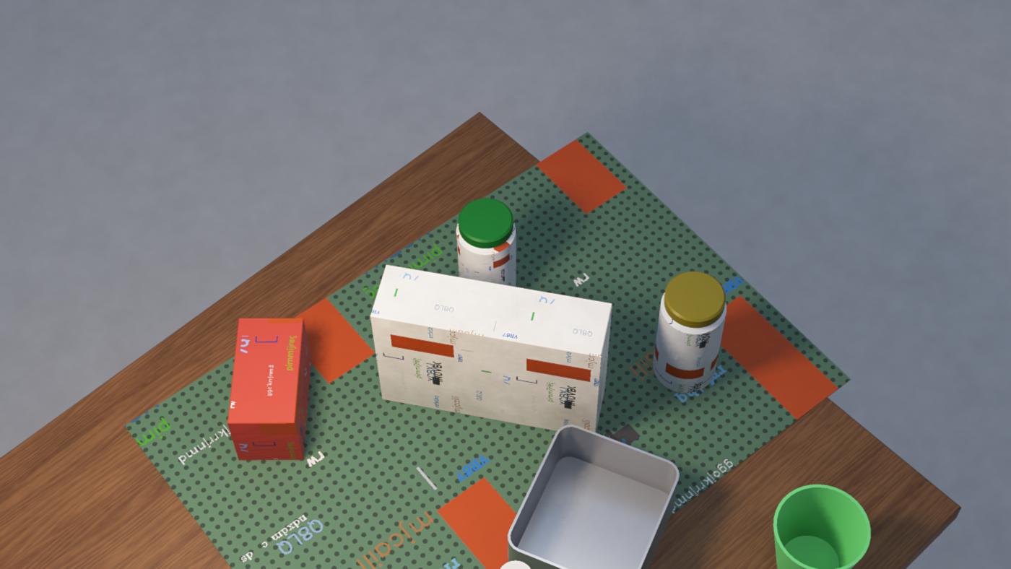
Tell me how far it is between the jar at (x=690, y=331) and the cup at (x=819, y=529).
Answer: 0.23 m
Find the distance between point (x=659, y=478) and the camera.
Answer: 1.58 m
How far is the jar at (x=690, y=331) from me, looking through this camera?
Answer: 1.57 m
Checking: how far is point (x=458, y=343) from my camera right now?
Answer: 1.54 m
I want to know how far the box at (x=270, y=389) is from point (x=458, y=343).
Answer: 0.20 m
